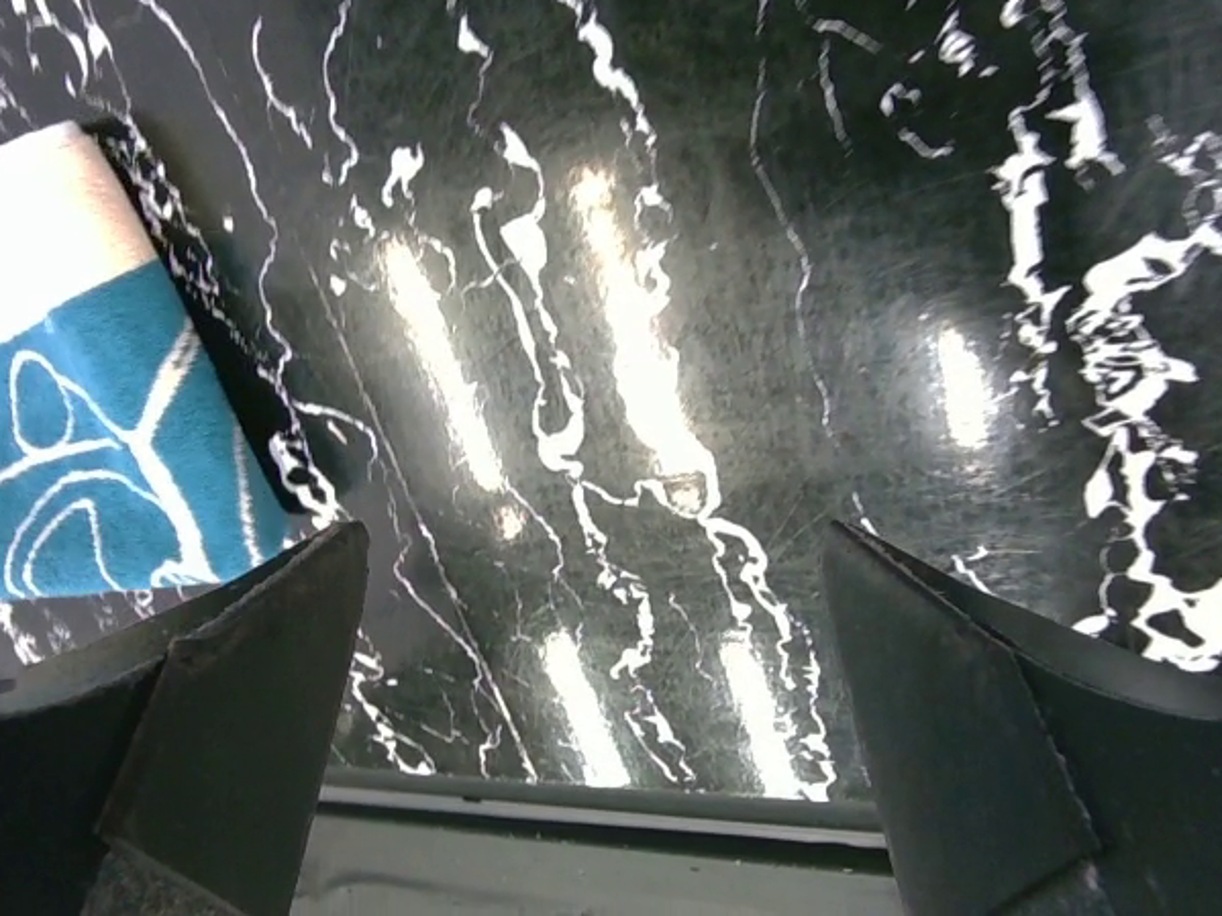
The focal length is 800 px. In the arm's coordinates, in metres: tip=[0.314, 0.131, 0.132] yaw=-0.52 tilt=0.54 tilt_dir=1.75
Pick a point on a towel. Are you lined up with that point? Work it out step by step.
Towel: pixel (98, 472)
Where the gripper would land: (732, 331)
Error right in the image ≈ -0.259 m
Error up in the image ≈ -0.081 m
Image right, in the arm's axes = (cos(yaw), sin(yaw)) = (cos(-0.52), sin(-0.52)) = (0.868, -0.497)
Image up, in the arm's axes = (-sin(yaw), cos(yaw)) = (0.497, 0.868)
Move = error right × image right + error up × image up = -0.259 × (0.868, -0.497) + (-0.081) × (0.497, 0.868) = (-0.265, 0.058) m
New position = tip + move = (0.314, 0.131) + (-0.265, 0.058) = (0.049, 0.189) m
Length of the move = √((-0.265)² + 0.058²) = 0.271 m
Lined up (within 0.02 m)? 0.271 ≥ 0.02, so no
